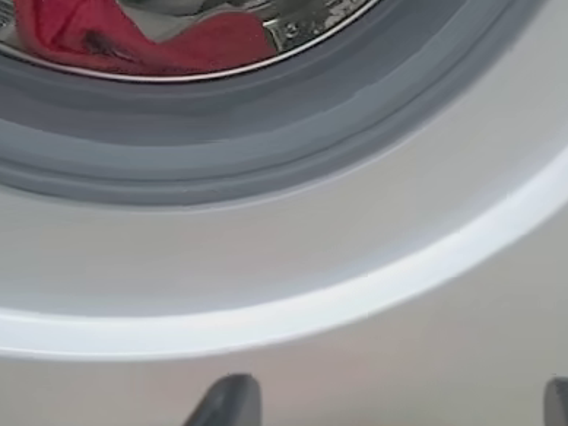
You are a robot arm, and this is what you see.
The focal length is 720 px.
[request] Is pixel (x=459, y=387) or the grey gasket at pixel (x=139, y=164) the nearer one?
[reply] The grey gasket at pixel (x=139, y=164).
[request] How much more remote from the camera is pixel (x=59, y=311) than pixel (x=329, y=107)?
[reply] Approx. 45mm.
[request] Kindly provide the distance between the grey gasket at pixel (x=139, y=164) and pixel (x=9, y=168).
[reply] Approx. 45mm.
